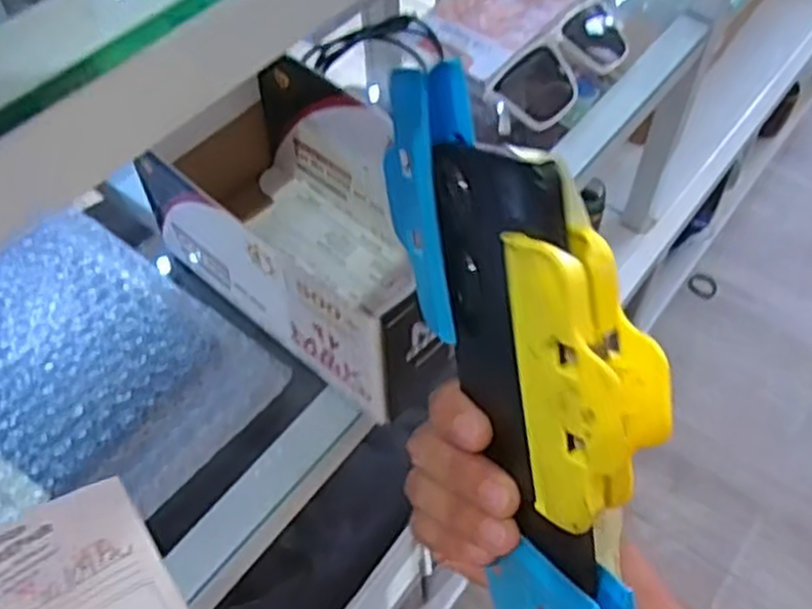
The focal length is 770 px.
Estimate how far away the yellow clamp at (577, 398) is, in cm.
23.5
